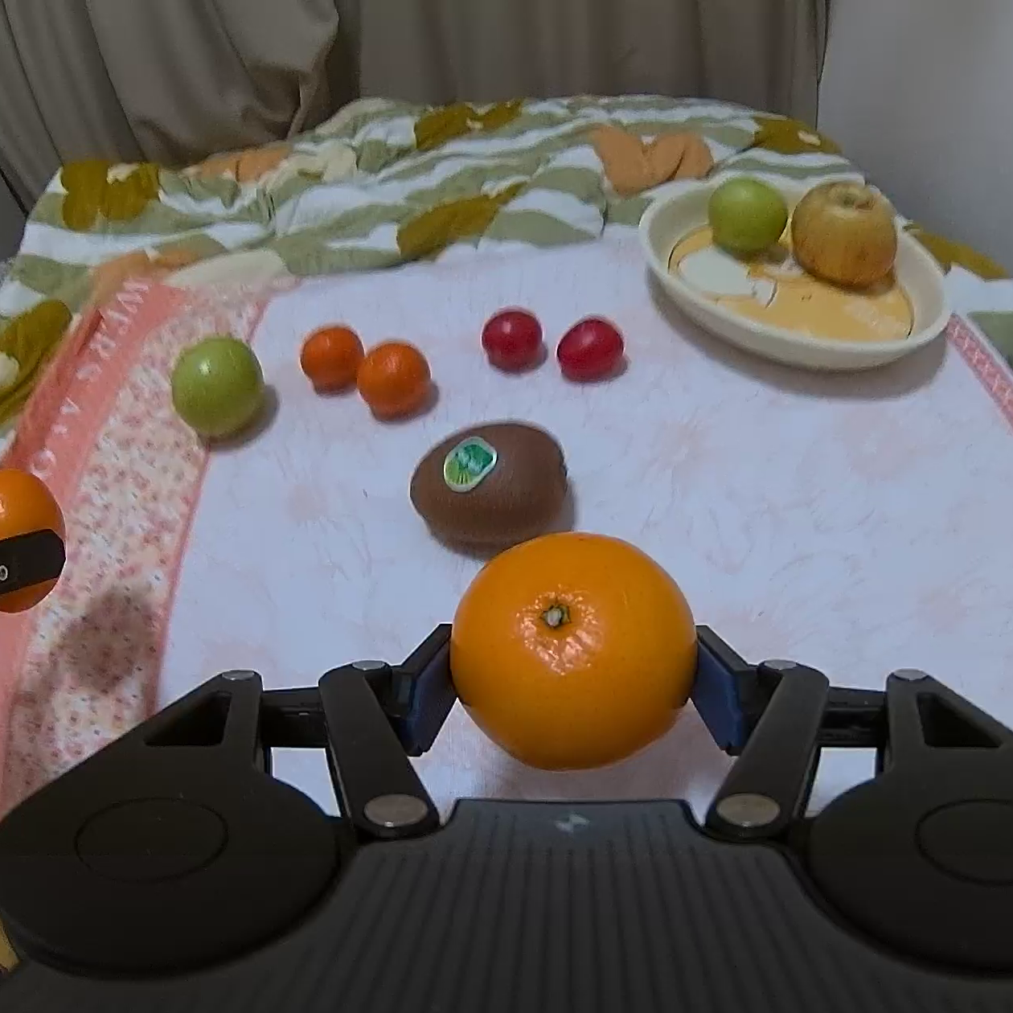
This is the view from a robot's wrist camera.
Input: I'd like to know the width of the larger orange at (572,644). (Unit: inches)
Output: 2.0 inches.
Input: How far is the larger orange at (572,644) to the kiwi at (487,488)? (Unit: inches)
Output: 4.7 inches.
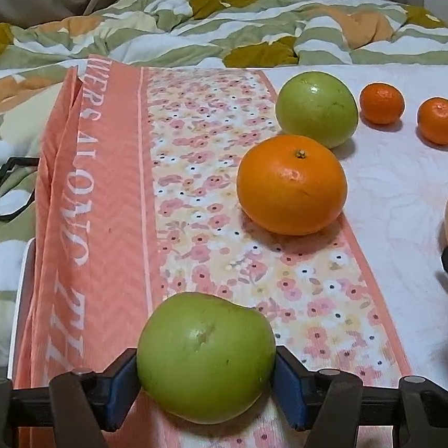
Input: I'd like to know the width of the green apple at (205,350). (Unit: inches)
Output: 1.9 inches.
